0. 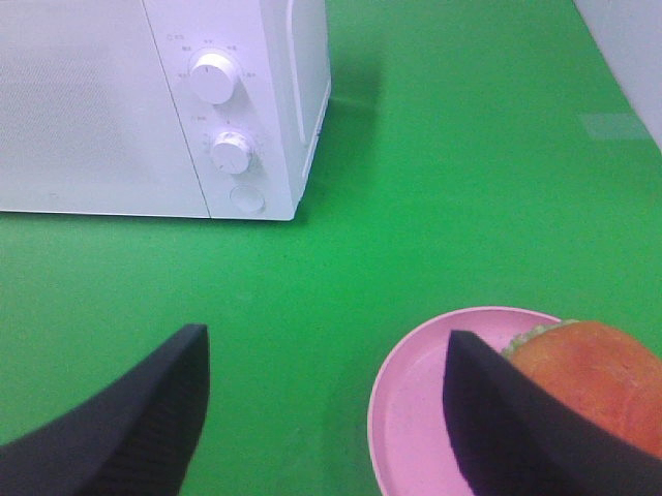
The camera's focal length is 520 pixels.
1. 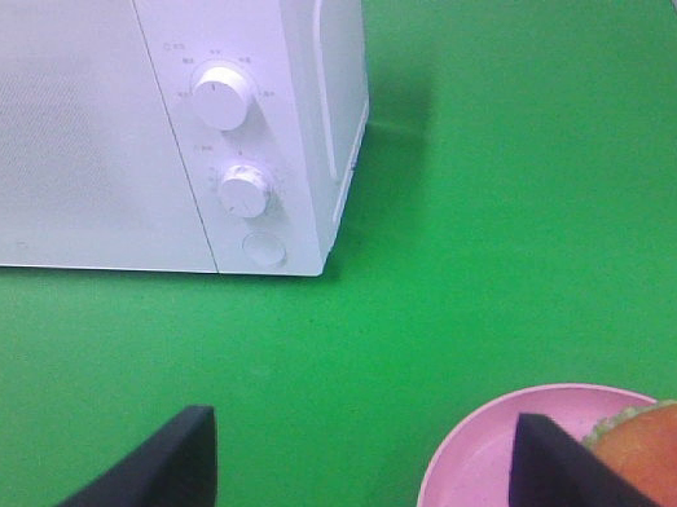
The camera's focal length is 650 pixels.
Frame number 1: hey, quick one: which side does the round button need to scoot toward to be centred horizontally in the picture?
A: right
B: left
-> A
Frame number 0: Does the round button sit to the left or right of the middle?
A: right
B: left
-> B
